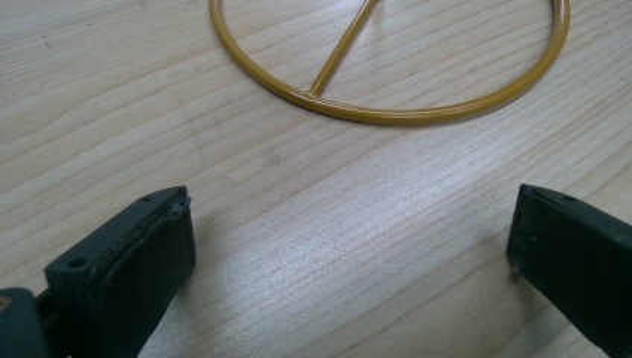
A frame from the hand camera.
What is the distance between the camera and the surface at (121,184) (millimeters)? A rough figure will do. 150
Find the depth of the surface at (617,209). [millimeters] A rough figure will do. 140
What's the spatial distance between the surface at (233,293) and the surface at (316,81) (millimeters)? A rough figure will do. 111
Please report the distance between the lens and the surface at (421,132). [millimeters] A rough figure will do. 159
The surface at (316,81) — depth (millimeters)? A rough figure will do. 171
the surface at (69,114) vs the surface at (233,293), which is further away surface at (69,114)
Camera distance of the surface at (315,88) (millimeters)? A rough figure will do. 168
